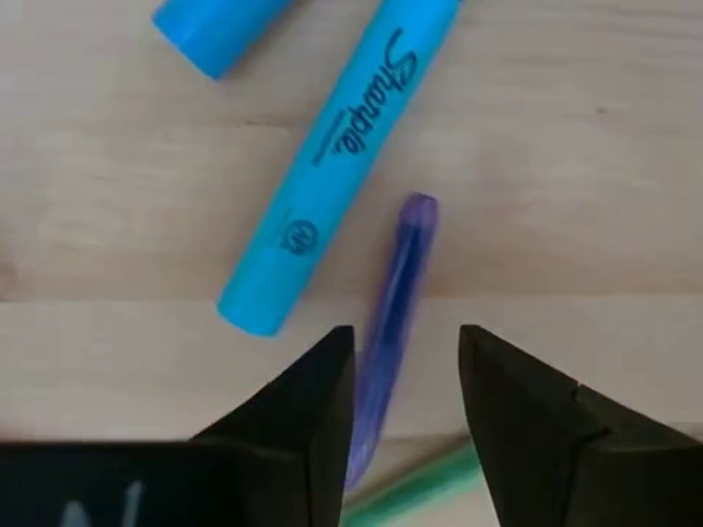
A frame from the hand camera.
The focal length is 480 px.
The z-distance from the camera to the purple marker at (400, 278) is 135 mm.
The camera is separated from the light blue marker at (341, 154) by 114 mm.
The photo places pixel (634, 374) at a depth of 151 mm.
